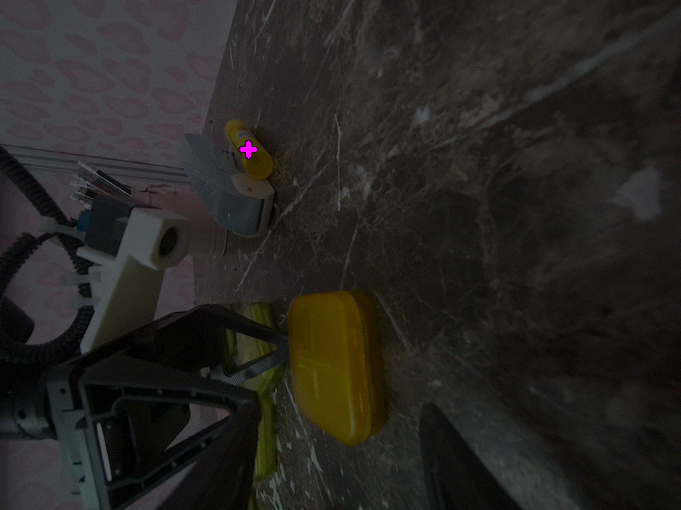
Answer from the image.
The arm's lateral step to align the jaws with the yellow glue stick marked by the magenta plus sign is 8.0 cm to the left.
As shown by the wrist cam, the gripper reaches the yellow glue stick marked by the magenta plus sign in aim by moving up.
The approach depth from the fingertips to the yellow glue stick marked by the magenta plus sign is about 20.6 cm.
